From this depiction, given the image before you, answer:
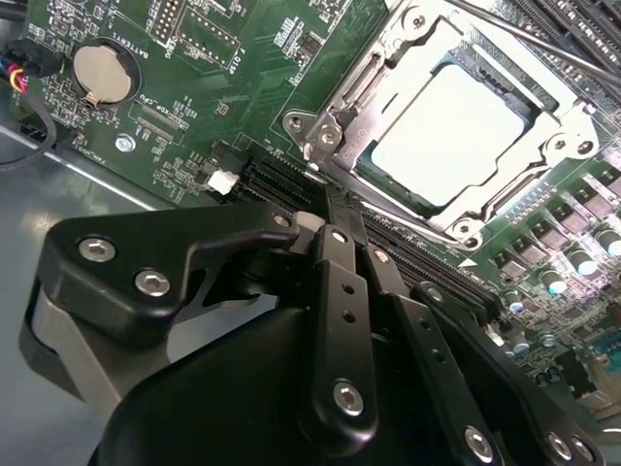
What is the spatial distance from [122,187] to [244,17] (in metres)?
0.09

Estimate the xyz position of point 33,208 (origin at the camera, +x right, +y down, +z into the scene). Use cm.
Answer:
(-10.5, -0.9, 14.5)

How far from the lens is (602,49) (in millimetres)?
123

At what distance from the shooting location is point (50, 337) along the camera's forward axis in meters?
0.07

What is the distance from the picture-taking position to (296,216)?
12.6cm

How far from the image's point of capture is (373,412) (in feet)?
0.21

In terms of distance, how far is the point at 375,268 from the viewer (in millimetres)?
116

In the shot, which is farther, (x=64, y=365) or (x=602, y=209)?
(x=602, y=209)

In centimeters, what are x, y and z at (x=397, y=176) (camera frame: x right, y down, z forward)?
(3.4, -2.1, 14.6)

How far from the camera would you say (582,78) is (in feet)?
0.42

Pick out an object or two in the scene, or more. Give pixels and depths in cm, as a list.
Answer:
- cpu cover (562,146): 13.7 cm
- coin battery (102,73): 13.3 cm
- thin lever rod (514,33): 12.2 cm

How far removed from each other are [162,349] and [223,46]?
0.10 metres

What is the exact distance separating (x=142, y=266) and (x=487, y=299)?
0.539 feet

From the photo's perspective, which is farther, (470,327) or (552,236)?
(552,236)

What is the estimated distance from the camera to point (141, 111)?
0.481ft

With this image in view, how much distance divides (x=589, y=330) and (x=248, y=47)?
214mm

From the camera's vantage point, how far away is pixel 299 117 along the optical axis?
14.3 cm

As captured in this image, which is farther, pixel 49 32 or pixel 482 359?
pixel 49 32
